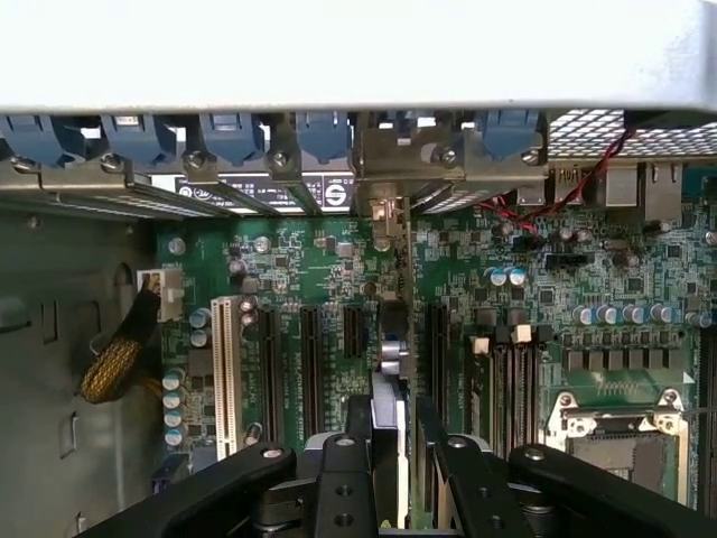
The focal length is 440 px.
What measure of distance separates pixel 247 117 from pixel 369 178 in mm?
32

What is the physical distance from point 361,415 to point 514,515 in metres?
0.062

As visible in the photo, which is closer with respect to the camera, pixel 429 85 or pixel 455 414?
pixel 429 85

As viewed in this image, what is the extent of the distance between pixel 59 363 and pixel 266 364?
8.6 cm

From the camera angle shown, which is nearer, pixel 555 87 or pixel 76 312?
pixel 555 87

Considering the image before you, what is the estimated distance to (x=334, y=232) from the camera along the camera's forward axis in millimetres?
216

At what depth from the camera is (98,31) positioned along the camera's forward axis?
0.202 ft

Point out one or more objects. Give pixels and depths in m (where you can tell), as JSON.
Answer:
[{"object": "gpu", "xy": [388, 370]}, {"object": "motherboard", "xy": [471, 280], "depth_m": 0.219}]

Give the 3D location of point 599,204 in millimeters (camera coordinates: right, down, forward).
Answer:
(108, -31, 195)

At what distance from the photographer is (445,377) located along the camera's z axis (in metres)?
0.217

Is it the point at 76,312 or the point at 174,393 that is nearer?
the point at 76,312

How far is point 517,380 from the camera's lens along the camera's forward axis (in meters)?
0.219

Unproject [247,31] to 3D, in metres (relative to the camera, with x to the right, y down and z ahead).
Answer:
(-0.016, -0.035, 0.063)

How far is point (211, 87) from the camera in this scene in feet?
0.208

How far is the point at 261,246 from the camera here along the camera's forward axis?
215mm

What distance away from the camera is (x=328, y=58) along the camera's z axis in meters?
0.064

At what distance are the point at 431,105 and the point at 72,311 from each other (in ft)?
0.507

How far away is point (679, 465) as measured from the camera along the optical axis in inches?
8.95
